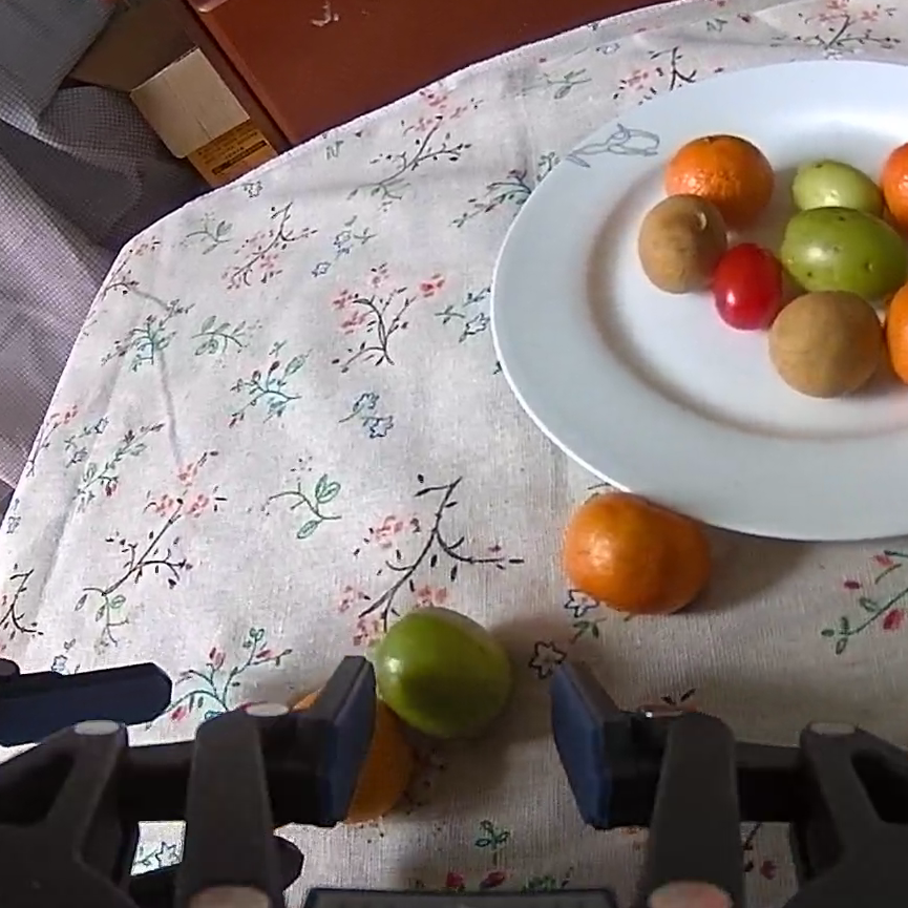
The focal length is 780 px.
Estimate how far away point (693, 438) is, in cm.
18.7
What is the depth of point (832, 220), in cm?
18.2
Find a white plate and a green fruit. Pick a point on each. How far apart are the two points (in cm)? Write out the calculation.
White plate: pixel (664, 400), depth ≈ 20.0 cm
Green fruit: pixel (443, 675), depth ≈ 16.9 cm
Gap in the image plane ≈ 8.6 cm
Depth gap = 20.0 - 16.9 = 3.1 cm
Straight-line distance = √(gap in the image plane² + depth gap²) = √(8.6² + 3.1²) = 9.1 cm
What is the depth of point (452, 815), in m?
0.17
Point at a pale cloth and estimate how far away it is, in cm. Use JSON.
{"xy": [286, 447], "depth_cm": 27.7}
